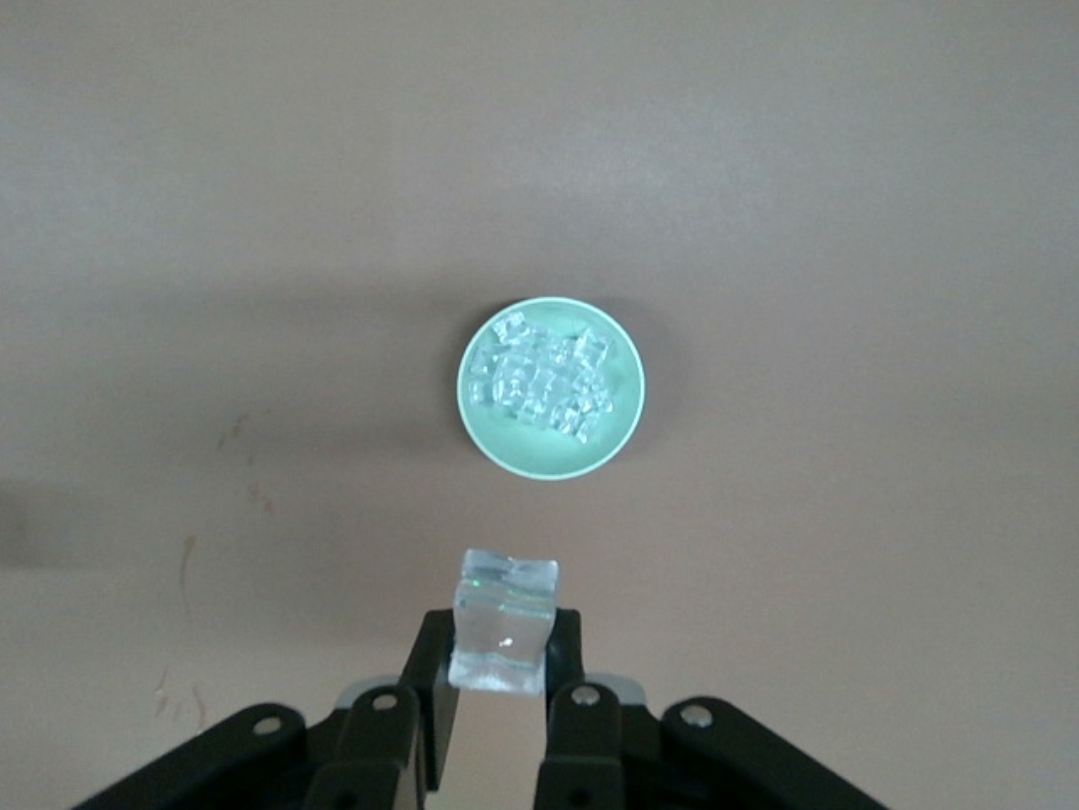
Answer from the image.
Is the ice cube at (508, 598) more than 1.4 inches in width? No
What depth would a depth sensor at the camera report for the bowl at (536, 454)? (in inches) 19.9 inches
